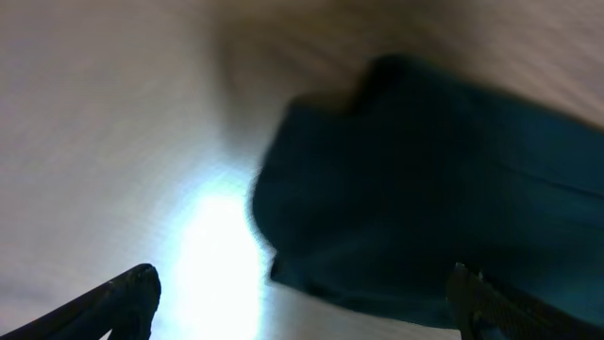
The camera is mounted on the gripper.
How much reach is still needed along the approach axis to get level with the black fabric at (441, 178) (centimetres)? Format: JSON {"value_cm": 10.3}
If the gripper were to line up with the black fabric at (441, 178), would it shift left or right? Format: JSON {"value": "right"}
